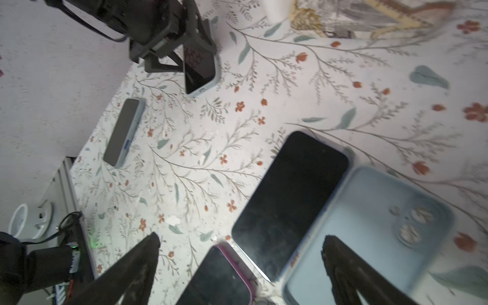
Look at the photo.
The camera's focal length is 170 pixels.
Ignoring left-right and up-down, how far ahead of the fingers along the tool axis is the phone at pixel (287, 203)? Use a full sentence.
Looking down the gripper's axis, the fingertips are behind the phone at pixel (287, 203) by 81 mm.

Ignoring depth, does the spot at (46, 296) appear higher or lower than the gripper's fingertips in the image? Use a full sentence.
In the image, the spot at (46, 296) appears lower than the gripper's fingertips.

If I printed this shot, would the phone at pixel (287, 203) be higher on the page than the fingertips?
Yes.

